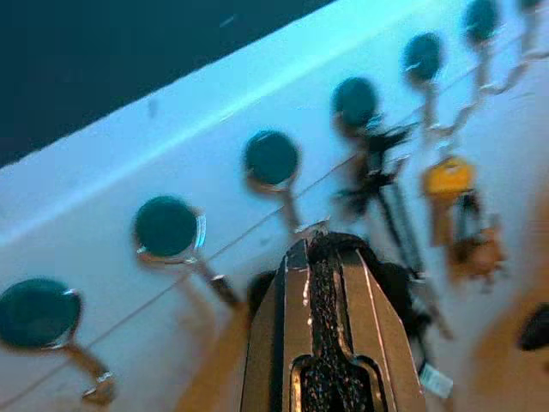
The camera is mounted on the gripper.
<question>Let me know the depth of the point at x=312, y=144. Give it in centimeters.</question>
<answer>13.6</answer>
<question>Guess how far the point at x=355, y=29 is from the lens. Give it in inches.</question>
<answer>5.4</answer>
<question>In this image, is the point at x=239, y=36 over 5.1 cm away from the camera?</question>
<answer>yes</answer>
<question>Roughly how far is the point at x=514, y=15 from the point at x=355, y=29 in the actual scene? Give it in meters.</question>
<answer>0.104</answer>
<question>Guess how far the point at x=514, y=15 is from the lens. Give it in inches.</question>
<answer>7.0</answer>
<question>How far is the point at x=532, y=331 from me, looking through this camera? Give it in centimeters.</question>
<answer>20.3</answer>
